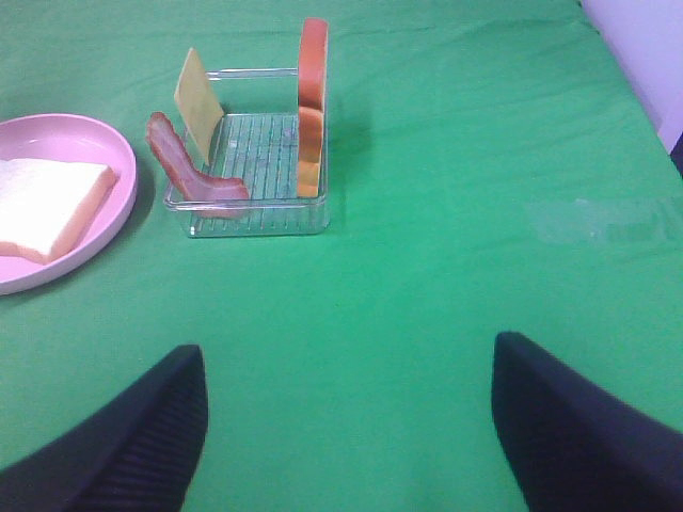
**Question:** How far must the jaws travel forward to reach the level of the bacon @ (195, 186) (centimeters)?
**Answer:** 36.8 centimeters.

